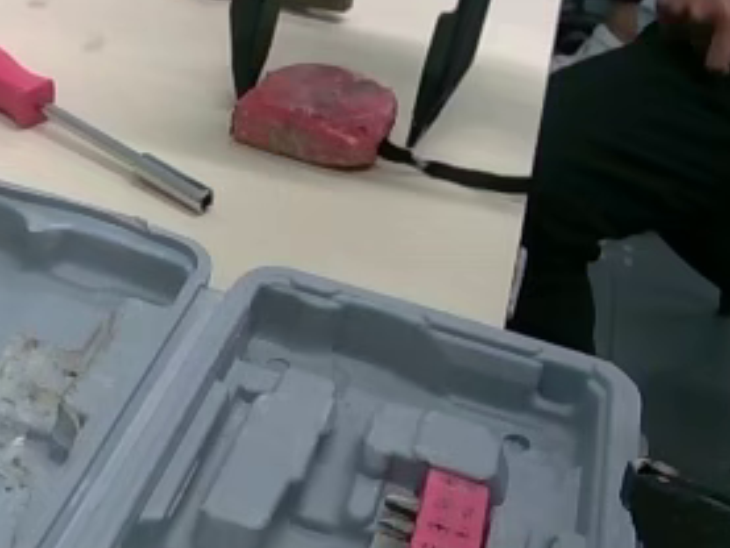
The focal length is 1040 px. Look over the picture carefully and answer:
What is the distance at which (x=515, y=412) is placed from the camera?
30.1 centimetres

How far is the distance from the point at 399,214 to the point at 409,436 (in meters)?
0.152

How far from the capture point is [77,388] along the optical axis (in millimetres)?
267

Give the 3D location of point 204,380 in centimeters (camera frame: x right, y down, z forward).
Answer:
(-4.3, 2.8, 27.3)

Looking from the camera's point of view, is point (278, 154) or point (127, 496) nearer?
point (127, 496)

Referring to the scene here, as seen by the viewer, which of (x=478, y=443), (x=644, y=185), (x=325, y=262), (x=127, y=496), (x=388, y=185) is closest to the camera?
(x=127, y=496)

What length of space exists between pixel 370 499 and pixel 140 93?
25.8cm

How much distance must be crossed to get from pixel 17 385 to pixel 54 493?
0.153ft

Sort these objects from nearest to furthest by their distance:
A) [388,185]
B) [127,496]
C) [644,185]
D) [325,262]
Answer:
[127,496]
[325,262]
[388,185]
[644,185]

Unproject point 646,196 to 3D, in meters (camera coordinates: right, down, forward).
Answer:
(0.265, -0.071, 1.059)

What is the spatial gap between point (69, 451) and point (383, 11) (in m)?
0.379

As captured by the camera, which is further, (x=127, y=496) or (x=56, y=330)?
(x=56, y=330)

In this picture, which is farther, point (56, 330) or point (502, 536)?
point (56, 330)

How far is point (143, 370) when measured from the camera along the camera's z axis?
0.905 ft

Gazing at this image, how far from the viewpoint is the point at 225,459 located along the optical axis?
0.845 feet

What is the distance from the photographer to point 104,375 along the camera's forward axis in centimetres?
27.2

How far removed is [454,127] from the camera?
47.8 cm

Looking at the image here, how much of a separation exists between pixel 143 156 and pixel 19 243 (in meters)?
0.083

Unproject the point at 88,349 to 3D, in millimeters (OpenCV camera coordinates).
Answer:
(-81, 21, 292)

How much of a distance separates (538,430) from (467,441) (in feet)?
0.108

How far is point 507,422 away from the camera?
0.298 m

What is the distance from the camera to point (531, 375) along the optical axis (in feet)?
0.997

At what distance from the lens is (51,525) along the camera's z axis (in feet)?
0.757
